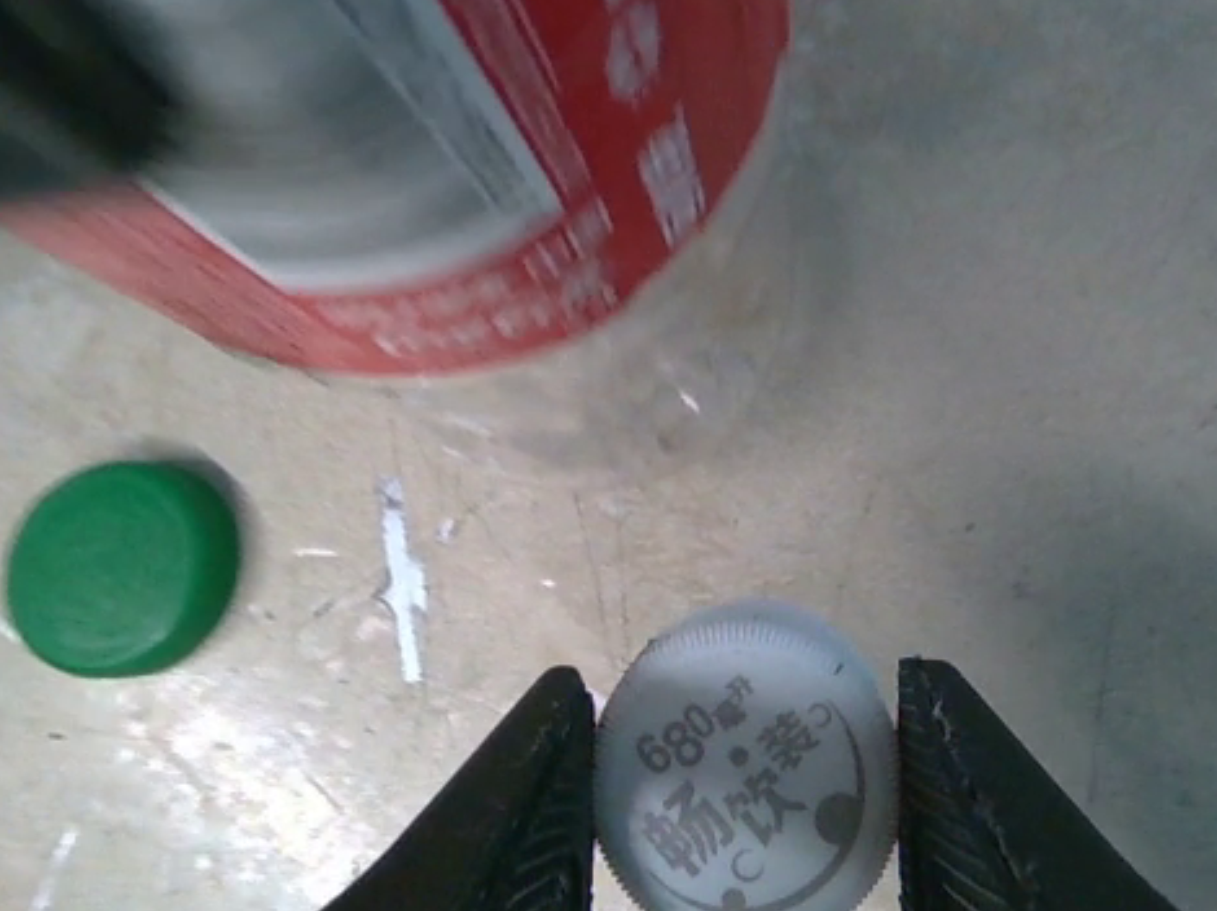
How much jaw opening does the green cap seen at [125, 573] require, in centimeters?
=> approximately 4.1 cm
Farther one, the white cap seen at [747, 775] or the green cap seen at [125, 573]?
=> the green cap
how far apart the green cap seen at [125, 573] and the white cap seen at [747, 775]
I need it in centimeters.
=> approximately 14.6 cm
